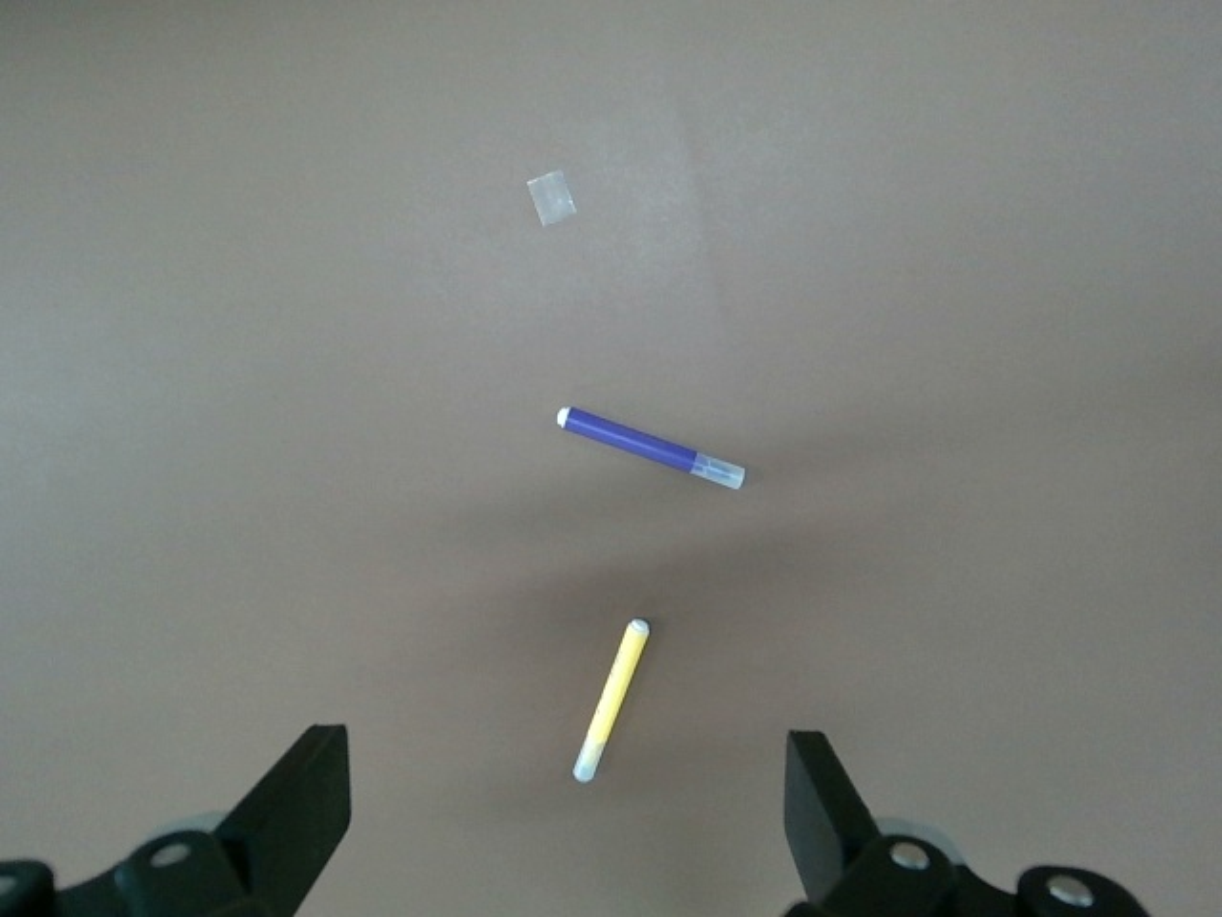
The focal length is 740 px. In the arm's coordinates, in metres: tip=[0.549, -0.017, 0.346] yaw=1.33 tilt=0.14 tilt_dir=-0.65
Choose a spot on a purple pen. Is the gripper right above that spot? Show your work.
Purple pen: pixel (653, 444)
Where the gripper would land: (630, 447)
Gap right in the picture ≈ 0.017 m
Gap up in the picture ≈ 0.002 m
Picture right, in the arm's axes = (cos(yaw), sin(yaw)) = (cos(1.33), sin(1.33)) = (0.238, 0.971)
Picture up, in the arm's axes = (-sin(yaw), cos(yaw)) = (-0.971, 0.238)
Move = gap right * picture right + gap up * picture up = 0.017 * (0.238, 0.971) + 0.002 * (-0.971, 0.238) = (0.002, 0.017) m
Goal = tip + move = (0.549, -0.017) + (0.002, 0.017) = (0.551, 0.000) m
Distance to move = sqrt(0.002^2 + 0.017^2) = 0.017 m
Lined up (within 0.02 m)? 0.017 < 0.02, so yes
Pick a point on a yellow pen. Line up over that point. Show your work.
Yellow pen: pixel (611, 702)
Where the gripper would land: (630, 447)
Gap right in the picture ≈ -0.016 m
Gap up in the picture ≈ -0.185 m
Picture right, in the arm's axes = (cos(yaw), sin(yaw)) = (cos(1.33), sin(1.33)) = (0.238, 0.971)
Picture up, in the arm's axes = (-sin(yaw), cos(yaw)) = (-0.971, 0.238)
Move = gap right * picture right + gap up * picture up = -0.016 * (0.238, 0.971) + (-0.185) * (-0.971, 0.238) = (0.176, -0.060) m
Goal = tip + move = (0.549, -0.017) + (0.176, -0.060) = (0.725, -0.077) m
Distance to move = sqrt(0.176^2 + (-0.060)^2) = 0.186 m
Lined up already (within 0.02 m)? 0.186 >= 0.02, so no
